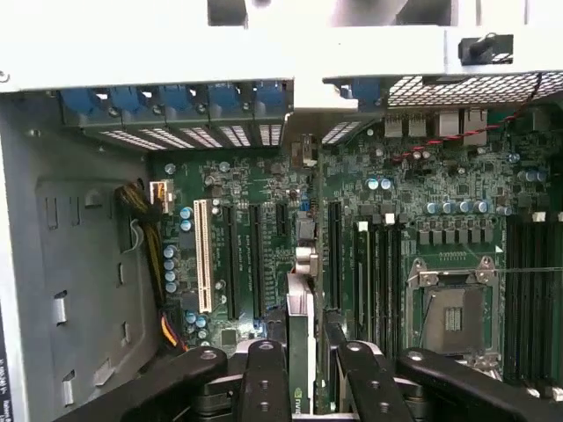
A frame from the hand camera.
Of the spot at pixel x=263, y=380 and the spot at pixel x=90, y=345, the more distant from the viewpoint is the spot at pixel x=90, y=345.
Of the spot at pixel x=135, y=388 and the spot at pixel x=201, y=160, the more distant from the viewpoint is the spot at pixel x=201, y=160.
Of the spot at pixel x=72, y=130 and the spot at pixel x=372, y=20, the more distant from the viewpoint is the spot at pixel x=372, y=20.
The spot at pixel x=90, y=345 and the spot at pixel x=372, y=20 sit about 30.0 cm from each other.
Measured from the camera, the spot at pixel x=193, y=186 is 26.8 cm away.
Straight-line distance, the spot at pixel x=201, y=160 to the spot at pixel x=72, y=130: 11.0 cm.
